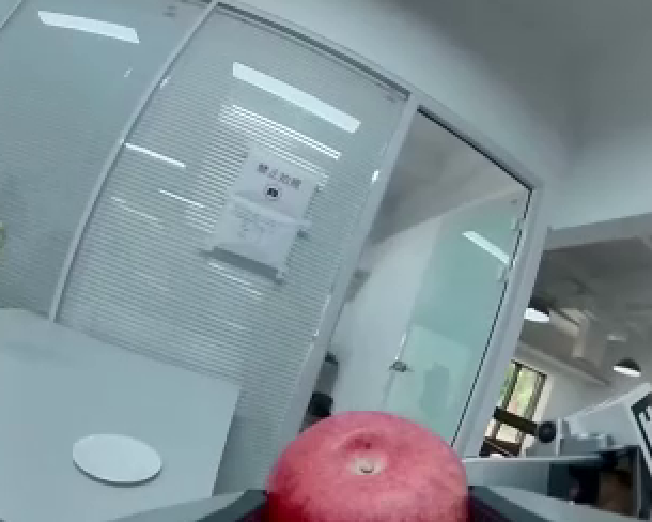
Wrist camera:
**Along the viewing direction, how far away is the surface at 531,90?**
roughly 193 centimetres

**Looking at this photo, is the surface at 101,219 or the surface at 456,326 farther from where the picture was taken?**
the surface at 456,326

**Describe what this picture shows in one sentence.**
A gripper's wrist camera shows a red apple up close in an office, with a white plate on a table, a glass partition with blinds and a posted sign, and an open doorway behind.

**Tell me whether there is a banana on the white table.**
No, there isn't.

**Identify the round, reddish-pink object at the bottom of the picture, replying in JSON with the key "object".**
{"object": "apple"}

**Tell me: the apple seen at 364,516 or the surface at 208,249, which is nearer the camera?**
the apple seen at 364,516

